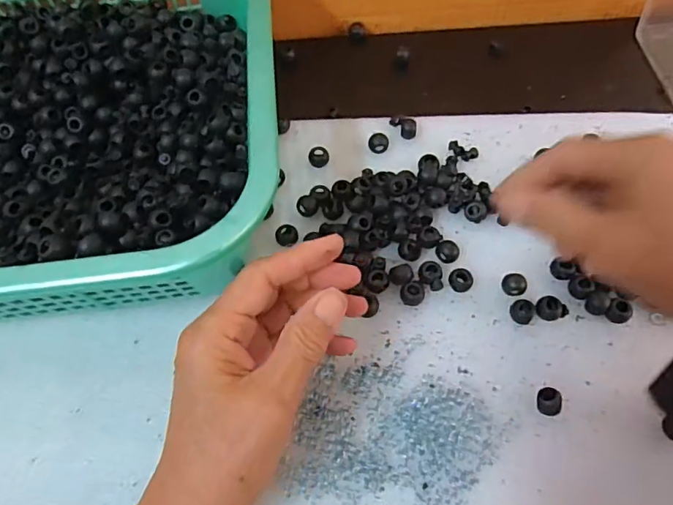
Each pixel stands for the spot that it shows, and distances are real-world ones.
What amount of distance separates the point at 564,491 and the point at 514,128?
263 mm

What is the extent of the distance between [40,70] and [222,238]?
258 millimetres

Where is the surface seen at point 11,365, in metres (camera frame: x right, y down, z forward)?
(-0.211, 0.073, 0.337)

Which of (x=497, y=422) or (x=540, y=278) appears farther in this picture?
(x=540, y=278)

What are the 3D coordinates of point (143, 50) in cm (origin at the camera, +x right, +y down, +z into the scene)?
(-14.5, -15.2, 39.1)

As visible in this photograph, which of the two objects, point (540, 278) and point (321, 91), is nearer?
point (540, 278)

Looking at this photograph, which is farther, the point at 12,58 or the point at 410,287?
the point at 12,58

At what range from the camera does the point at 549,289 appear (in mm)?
343

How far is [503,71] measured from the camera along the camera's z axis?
46.1 centimetres

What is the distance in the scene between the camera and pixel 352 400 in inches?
12.24

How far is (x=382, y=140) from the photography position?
0.40 meters

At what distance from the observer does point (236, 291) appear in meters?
0.25

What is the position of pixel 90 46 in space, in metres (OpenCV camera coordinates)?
(-0.186, -0.155, 0.393)

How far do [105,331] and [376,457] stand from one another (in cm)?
19.3

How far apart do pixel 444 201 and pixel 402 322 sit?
9.6 centimetres

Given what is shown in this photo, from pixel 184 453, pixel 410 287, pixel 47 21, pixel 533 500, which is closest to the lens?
pixel 184 453

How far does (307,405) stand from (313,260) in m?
0.10

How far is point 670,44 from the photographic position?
46.3cm

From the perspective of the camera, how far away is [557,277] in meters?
0.35

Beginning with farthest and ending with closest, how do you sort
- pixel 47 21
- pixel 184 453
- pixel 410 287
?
1. pixel 47 21
2. pixel 410 287
3. pixel 184 453

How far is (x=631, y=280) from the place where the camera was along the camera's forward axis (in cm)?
22.4

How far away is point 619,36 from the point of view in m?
0.47

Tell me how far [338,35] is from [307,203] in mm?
213
